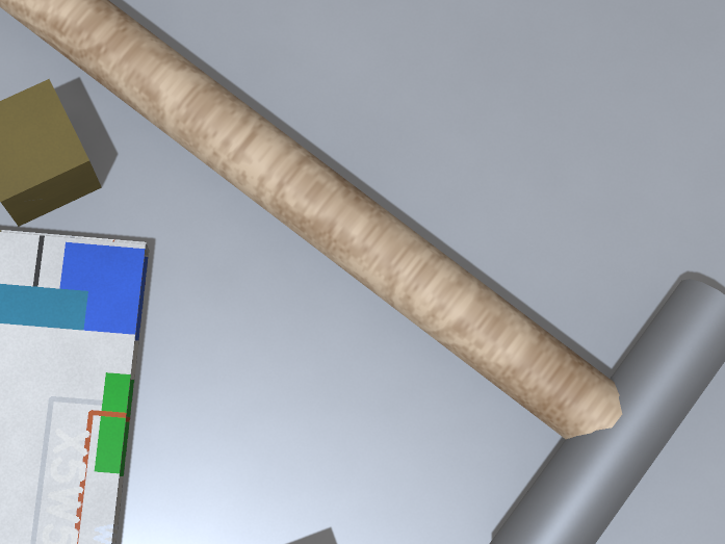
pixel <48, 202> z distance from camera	45.8 cm
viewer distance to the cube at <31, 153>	44.0 cm
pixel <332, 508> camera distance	45.1 cm
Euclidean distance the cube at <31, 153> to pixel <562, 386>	18.6 cm
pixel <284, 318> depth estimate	46.4 cm
